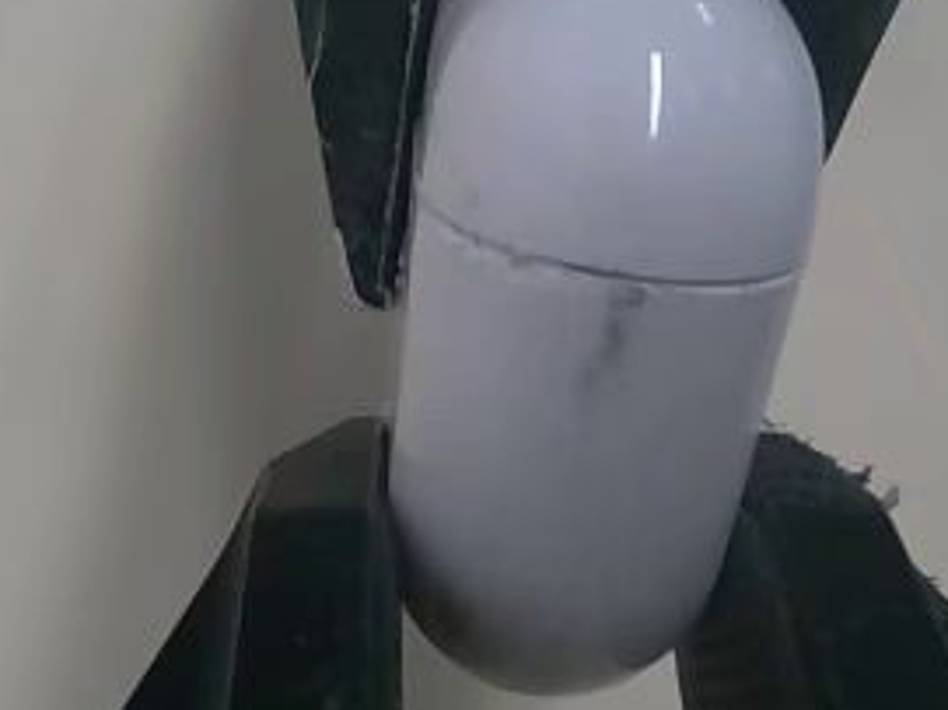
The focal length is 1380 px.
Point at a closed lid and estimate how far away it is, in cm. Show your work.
Pixel: (617, 82)
Edges: (434, 70), (820, 110)
Size in pixels = sqrt((820 - 434)**2 + (110 - 70)**2) = 388 px
True size ~ 2.0 cm
Distance from the camera = focal length * true size / size in pixels = 1380 * 2.0 / 388 = 7.1 cm
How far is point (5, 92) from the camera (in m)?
0.23
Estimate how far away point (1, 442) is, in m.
0.19
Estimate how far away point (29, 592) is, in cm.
17.6
